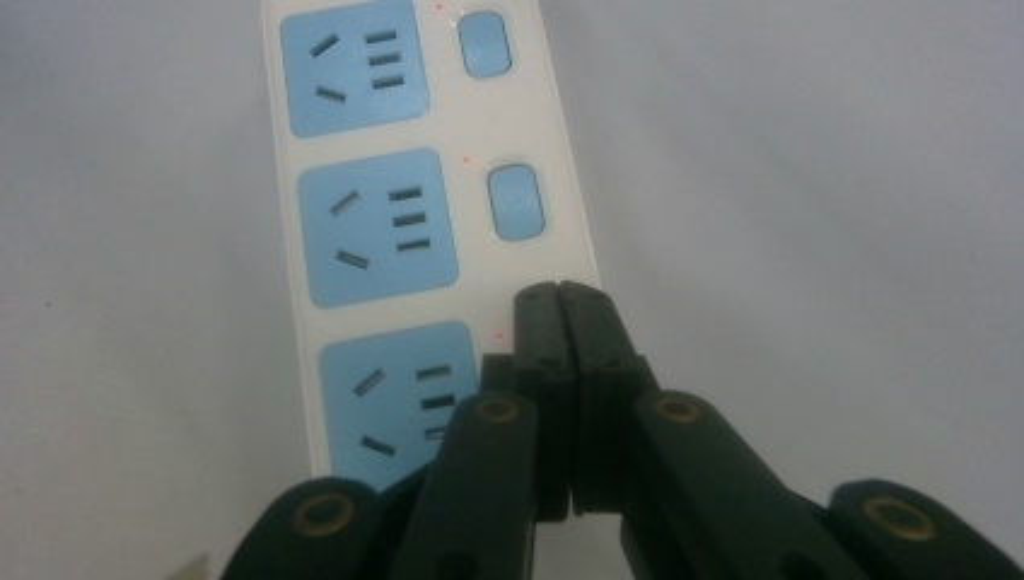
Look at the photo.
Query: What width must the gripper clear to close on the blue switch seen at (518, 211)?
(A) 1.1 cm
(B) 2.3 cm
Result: (A)
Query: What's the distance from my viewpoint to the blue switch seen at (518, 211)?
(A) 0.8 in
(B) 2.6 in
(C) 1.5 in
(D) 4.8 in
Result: (D)
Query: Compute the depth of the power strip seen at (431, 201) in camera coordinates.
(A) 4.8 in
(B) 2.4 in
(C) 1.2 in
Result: (A)
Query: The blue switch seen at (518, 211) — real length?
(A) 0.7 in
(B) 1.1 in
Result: (A)
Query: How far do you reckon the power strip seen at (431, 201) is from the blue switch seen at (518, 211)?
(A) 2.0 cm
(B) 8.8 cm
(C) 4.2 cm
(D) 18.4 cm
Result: (A)
